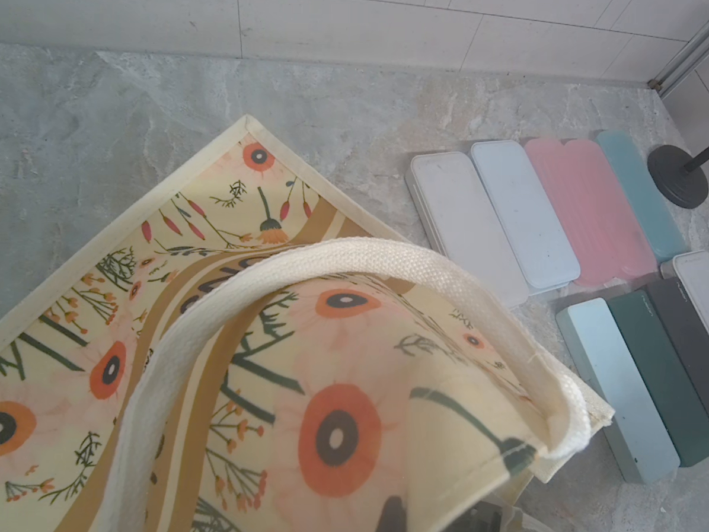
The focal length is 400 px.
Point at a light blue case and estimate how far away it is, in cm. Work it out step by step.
Location: (622, 152)
Edge pixels: (610, 130), (674, 256)
Apparent size = √((674 − 610)² + (256 − 130)²) = 141 px
Physical size ≈ 22.1 cm
Depth = focal length × physical size ÷ apparent size = 400 × 22.1 ÷ 141 = 62.7 cm
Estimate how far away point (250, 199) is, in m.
0.38
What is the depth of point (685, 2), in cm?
64.9
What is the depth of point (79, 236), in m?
0.36
